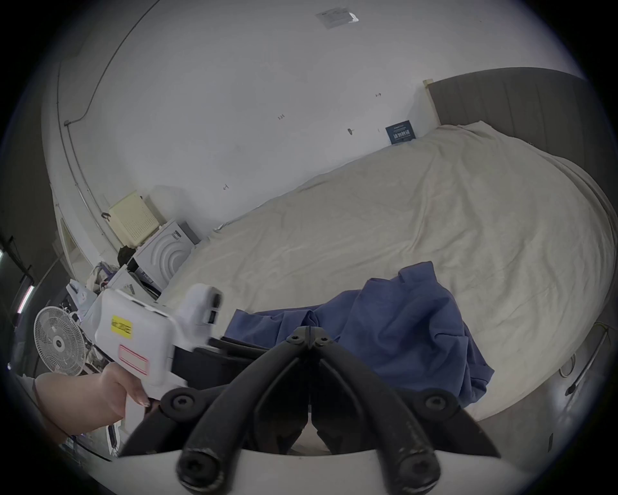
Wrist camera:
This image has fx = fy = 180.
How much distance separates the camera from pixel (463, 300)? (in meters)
roughly 0.185m

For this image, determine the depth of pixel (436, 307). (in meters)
roughly 0.156m

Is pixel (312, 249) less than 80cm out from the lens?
yes

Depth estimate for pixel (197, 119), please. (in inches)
roughly 37.5in

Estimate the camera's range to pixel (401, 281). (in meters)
roughly 0.216m

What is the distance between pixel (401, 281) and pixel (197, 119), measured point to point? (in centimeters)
roughly 154.1cm

